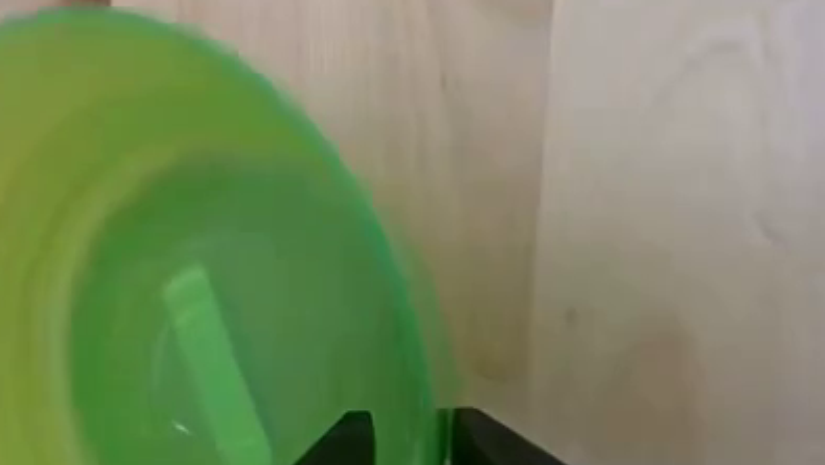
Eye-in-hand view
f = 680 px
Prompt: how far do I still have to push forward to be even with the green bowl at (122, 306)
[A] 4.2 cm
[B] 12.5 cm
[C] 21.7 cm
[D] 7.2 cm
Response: A

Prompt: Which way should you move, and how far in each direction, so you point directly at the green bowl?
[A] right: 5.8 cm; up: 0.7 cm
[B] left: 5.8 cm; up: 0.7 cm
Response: B

